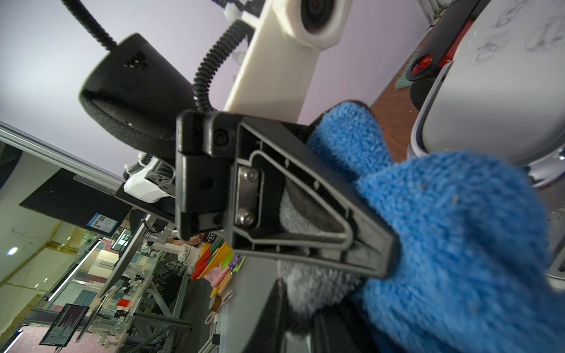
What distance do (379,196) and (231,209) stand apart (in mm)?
76

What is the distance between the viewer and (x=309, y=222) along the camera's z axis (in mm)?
87

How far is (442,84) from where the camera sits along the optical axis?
0.150 metres

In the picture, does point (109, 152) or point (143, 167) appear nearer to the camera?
point (143, 167)

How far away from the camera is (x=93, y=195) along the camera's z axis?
0.633m

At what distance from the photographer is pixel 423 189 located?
2.09 inches

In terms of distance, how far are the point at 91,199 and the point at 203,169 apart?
0.791 m

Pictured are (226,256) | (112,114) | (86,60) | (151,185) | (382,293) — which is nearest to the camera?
(382,293)

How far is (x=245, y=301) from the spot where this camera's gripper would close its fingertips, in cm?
63.6

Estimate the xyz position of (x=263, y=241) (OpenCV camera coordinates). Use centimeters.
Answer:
(-1.2, 2.7, 9.2)

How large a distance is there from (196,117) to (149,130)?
0.266 ft

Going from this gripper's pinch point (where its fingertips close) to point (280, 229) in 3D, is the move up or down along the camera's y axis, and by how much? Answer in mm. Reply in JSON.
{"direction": "up", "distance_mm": 26}

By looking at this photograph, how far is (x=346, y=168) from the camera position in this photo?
79mm

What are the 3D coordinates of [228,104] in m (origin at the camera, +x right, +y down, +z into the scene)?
(-0.035, -0.039, 0.112)

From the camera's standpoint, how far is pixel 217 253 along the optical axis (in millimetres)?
807

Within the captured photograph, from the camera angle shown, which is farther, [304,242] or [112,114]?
[112,114]

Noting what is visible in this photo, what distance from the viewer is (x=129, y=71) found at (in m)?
0.131

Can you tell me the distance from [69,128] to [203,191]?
29.37 inches

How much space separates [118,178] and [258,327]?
775 mm

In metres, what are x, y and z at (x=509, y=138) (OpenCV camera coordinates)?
(0.121, -0.020, 0.109)

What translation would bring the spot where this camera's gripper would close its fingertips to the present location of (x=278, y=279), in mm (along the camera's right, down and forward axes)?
(-6, -7, -5)

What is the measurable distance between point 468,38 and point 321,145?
15.9 cm

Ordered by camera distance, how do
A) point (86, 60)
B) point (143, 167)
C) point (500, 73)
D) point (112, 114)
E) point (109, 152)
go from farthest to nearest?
point (109, 152) → point (86, 60) → point (143, 167) → point (112, 114) → point (500, 73)

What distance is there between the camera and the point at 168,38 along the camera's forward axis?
51.3 centimetres

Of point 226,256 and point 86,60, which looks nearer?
point 86,60

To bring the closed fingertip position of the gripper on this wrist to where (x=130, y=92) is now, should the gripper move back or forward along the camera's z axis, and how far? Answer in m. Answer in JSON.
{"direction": "forward", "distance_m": 0.040}

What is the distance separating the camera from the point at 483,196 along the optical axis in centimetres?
4.7
